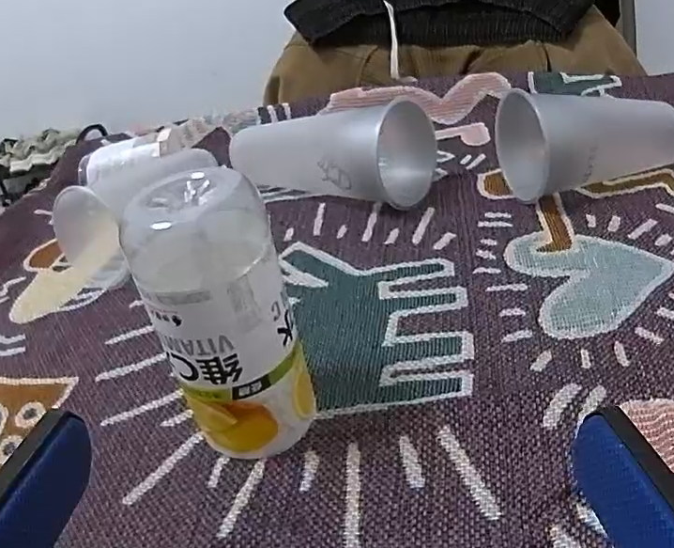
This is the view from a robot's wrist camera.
**Question:** Which one is less deep in the scene, the upside-down bottle at (224, 316) or the patterned cloth at (651, 316)?
(1) the patterned cloth
(2) the upside-down bottle
**Answer:** 2

**Question:** How far apart are the upside-down bottle at (224, 316) and pixel (633, 36) in real space, point to point?
(1) 1923 millimeters
(2) 1075 millimeters
(3) 601 millimeters
**Answer:** 1

**Question:** How far does pixel (633, 36) lie from the point of view of this shot?
(1) 948 millimeters
(2) 1633 millimeters
**Answer:** 2

**Question:** Looking at this photo, what's the depth of pixel (331, 420)?
(1) 661 millimeters
(2) 435 millimeters
(3) 188 millimeters
(4) 286 millimeters
**Answer:** 4

**Question:** How far off is pixel (342, 307) from whoever took this picture?
(1) 365 millimeters
(2) 617 millimeters
**Answer:** 1

**Question:** Need depth of pixel (416, 504) from the camera.
(1) 236 millimeters
(2) 563 millimeters
(3) 868 millimeters
(4) 364 millimeters
**Answer:** 1

**Question:** Guess how far pixel (191, 446) is from the lens.
(1) 287 millimeters
(2) 721 millimeters
(3) 181 millimeters
(4) 455 millimeters
**Answer:** 1

